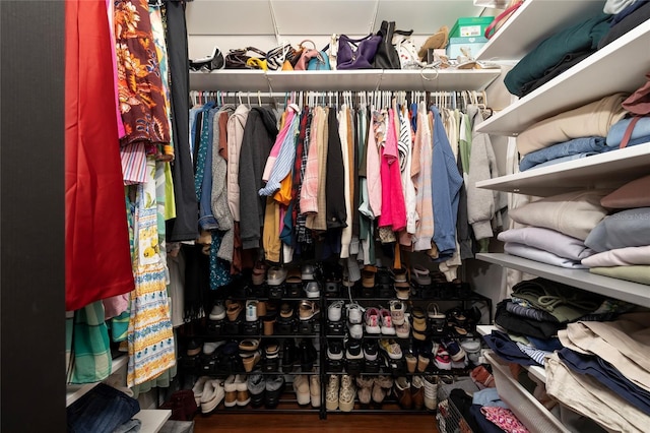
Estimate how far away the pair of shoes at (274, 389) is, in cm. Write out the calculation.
Edges: (276, 374), (272, 408)
Actual span across the view ≈ 20.1 cm
Span in the image = √((276 − 272)² + (408 − 374)²) = 34 px
Focal length ≈ 250 px
Distance = focal length × actual span ÷ span in the image = 250 × 20.1 ÷ 34 = 147.8 cm
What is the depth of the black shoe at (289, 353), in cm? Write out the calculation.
Edges: (289, 338), (289, 372)
Actual span across the view ≈ 20.6 cm
Span in the image = 372 − 338 = 34 px
Distance = focal length × actual span ÷ span in the image = 250 × 20.6 ÷ 34 = 151.5 cm
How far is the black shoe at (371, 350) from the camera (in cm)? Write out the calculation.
Edges: (370, 341), (370, 361)
Actual span across the view ≈ 12.0 cm
Span in the image = 361 − 341 = 20 px
Distance = focal length × actual span ÷ span in the image = 250 × 12.0 ÷ 20 = 150.0 cm
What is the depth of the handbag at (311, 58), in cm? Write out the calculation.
Edges: (294, 66), (329, 65)
Actual span across the view ≈ 19.9 cm
Span in the image = √((329 − 294)² + (66 − 65)²) = 35 px
Distance = focal length × actual span ÷ span in the image = 250 × 19.9 ÷ 35 = 142.1 cm
